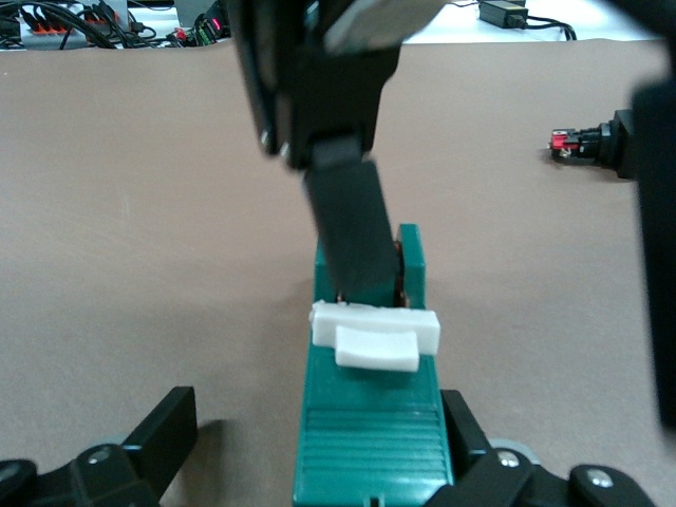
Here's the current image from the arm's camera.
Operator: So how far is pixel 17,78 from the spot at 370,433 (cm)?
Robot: 61.2 cm
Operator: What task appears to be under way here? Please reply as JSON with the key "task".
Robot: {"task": "a robot gripper handling a green device with a white plastic piece"}
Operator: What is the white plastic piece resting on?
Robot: A green ridged object
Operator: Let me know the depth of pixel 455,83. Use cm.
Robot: 46.2 cm
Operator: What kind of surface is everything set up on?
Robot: Things are set up on a plain brownish-grey tabletop.
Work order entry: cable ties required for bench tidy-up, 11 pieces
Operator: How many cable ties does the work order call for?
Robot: The work order calls for 11 pieces.
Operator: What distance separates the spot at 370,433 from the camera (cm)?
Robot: 11.7 cm
